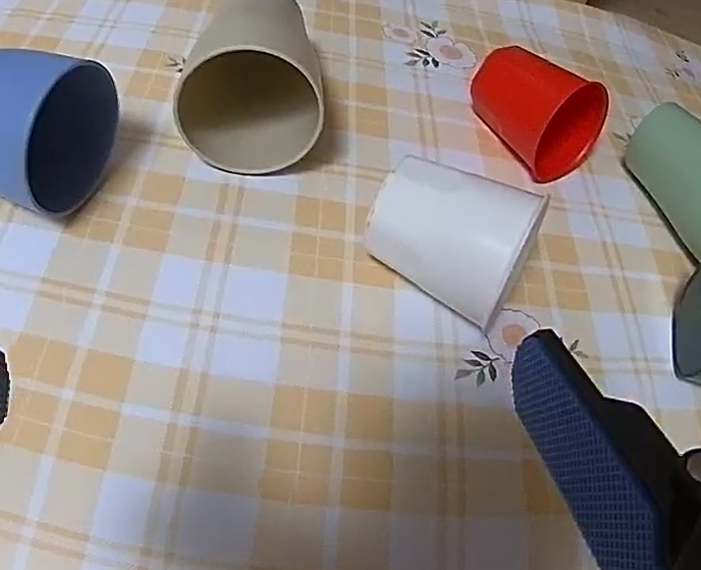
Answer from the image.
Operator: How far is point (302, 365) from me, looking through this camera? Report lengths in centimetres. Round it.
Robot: 26 centimetres
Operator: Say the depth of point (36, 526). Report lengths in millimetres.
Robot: 192 millimetres
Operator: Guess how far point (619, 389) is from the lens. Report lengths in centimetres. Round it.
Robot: 28 centimetres
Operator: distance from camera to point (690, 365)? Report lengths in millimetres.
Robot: 279 millimetres
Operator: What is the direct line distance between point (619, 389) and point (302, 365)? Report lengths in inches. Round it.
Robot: 6 inches
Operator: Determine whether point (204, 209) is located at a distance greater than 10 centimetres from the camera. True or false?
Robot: true
